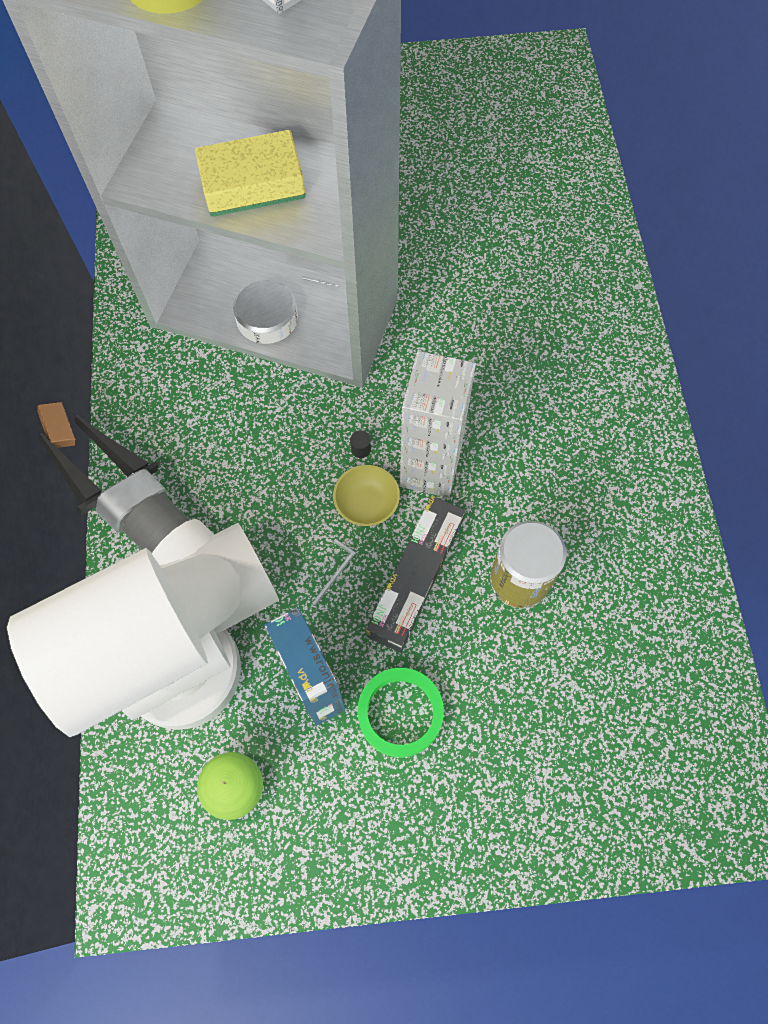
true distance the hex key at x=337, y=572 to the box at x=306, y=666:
22.4 centimetres
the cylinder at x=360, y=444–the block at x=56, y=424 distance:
37.3 centimetres
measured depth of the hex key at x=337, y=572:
105.8 centimetres
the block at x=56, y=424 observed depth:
104.4 centimetres
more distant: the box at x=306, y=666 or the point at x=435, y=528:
the point at x=435, y=528
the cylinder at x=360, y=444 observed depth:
109.8 centimetres
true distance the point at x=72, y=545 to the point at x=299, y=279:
70.2 centimetres
